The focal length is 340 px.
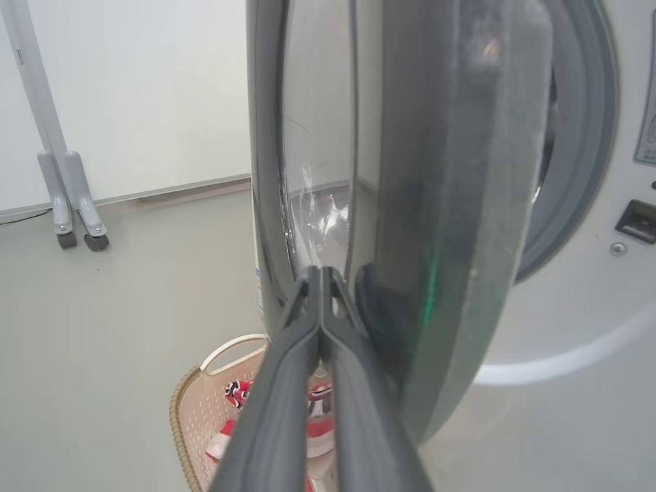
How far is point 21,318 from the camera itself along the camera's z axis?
0.612 m

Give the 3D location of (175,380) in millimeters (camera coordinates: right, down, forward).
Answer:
(-258, 228, 553)

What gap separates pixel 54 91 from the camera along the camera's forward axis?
0.815m

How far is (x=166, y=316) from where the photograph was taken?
67.4 cm

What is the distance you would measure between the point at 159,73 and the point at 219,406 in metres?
0.937

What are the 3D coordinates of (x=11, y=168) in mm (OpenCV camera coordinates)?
(-870, -213, 845)

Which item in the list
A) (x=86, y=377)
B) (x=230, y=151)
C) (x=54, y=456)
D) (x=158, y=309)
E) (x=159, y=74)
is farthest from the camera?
(x=230, y=151)

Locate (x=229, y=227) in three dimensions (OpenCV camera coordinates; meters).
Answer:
(-0.294, -0.054, 0.989)

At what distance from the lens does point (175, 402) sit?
445 millimetres

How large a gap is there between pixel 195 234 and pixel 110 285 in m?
0.274

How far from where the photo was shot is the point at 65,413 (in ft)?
1.566

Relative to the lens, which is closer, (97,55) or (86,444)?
(86,444)

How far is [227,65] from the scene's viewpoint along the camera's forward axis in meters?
1.046

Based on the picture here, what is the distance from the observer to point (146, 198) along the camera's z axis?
1087 millimetres

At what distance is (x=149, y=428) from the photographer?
0.481 m

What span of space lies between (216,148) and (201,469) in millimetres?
1008

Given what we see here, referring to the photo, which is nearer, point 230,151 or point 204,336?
point 204,336

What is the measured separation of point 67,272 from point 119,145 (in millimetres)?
438

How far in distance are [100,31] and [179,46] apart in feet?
0.665

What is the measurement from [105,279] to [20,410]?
0.324 m

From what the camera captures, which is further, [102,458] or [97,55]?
[97,55]

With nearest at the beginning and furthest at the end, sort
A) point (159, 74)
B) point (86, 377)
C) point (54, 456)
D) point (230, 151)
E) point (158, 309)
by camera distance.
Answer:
point (54, 456)
point (86, 377)
point (158, 309)
point (159, 74)
point (230, 151)

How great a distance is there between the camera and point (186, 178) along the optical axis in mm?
1152
